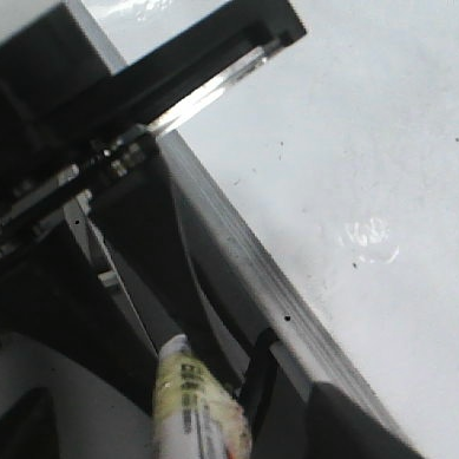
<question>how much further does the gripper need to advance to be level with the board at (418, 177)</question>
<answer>15.1cm or so.</answer>
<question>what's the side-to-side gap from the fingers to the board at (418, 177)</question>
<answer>Approximately 10.3cm to the right.</answer>
